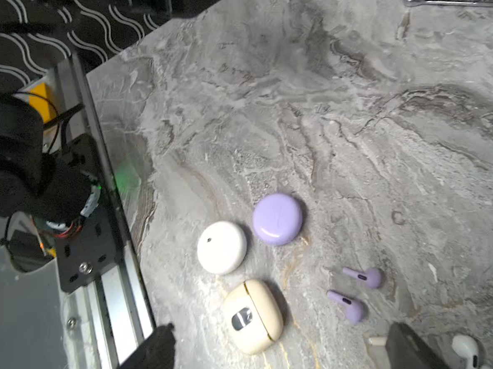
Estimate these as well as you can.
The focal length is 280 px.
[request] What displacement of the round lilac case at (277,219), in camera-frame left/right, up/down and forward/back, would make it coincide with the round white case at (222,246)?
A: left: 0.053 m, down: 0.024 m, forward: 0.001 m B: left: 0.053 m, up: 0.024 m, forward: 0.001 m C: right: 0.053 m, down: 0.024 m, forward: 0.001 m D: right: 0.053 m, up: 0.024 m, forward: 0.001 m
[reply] A
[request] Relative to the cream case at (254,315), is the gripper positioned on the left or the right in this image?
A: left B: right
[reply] B
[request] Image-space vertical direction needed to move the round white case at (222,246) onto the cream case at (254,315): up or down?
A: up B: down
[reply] B
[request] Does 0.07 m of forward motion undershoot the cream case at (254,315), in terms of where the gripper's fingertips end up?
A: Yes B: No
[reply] A
